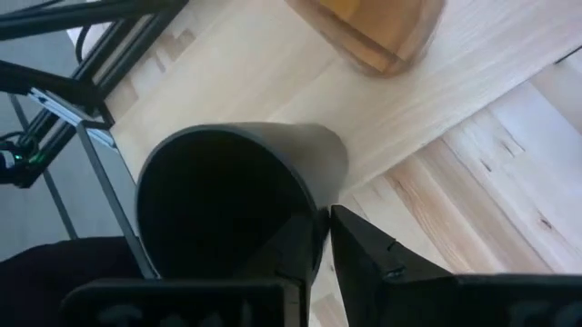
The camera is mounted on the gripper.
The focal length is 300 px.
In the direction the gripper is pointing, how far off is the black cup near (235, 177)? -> 46 millimeters from the fingertips.
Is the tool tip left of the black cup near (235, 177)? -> No
